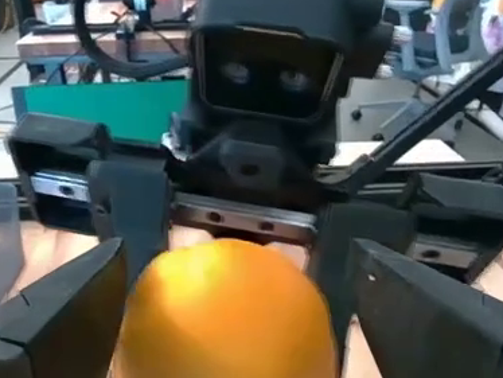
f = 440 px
Q1. Depth of the yellow-orange lemon from the viewer? Report lengths in cm.
A1. 9.1

Q2. From the camera's perspective on the wrist, up or down to point at the yellow-orange lemon?
A2. down

Q3. To get my fingers lined up with the yellow-orange lemon, which way and how far do I move sideways? Report lengths in cm.
A3. left: 0.5

